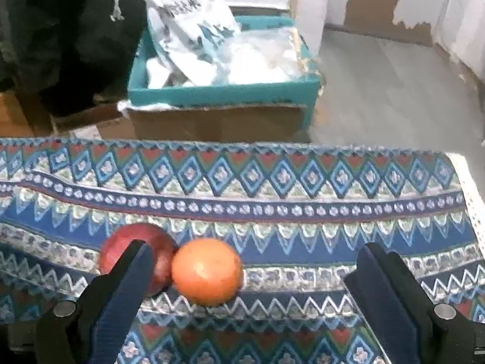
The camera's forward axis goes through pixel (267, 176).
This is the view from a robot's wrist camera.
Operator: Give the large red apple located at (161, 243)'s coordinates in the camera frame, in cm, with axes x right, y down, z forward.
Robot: [-8.2, 7.0, 26.5]
